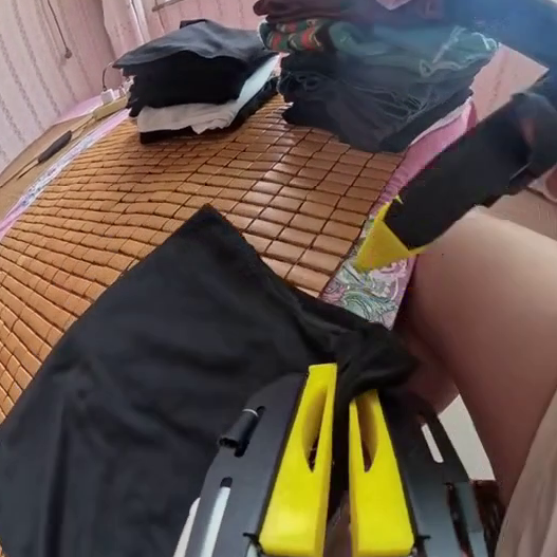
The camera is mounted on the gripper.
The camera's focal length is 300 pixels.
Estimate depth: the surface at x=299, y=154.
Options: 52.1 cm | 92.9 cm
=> 52.1 cm
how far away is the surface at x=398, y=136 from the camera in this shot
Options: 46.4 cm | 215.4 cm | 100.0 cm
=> 46.4 cm
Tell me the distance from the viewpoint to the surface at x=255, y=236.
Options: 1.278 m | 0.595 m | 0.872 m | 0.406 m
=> 0.406 m
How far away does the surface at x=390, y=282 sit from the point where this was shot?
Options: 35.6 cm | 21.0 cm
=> 35.6 cm
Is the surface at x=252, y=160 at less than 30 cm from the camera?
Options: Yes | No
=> No
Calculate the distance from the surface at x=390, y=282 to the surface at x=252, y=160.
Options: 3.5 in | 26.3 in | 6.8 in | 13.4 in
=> 13.4 in
